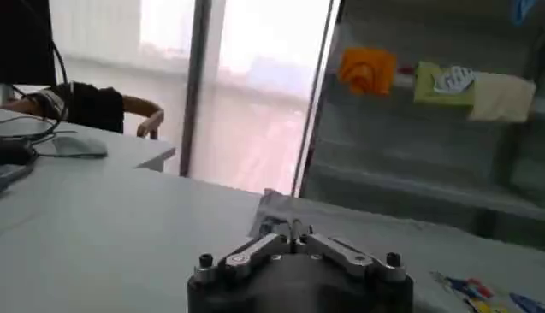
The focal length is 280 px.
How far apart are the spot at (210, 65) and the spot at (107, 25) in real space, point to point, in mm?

Measured in 3D, the distance from the spot at (210, 65) to the spot at (107, 25) is 669 mm.

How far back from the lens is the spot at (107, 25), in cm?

The estimated depth of the spot at (107, 25) from the camera is 166.9 cm.

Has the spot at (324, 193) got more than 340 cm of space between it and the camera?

Nope.

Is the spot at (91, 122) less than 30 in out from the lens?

Nope.

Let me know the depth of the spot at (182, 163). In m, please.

In this image, the depth of the spot at (182, 163) is roughly 1.800 m.

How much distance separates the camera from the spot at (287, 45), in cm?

The estimated depth of the spot at (287, 45) from the camera is 155.6 cm.

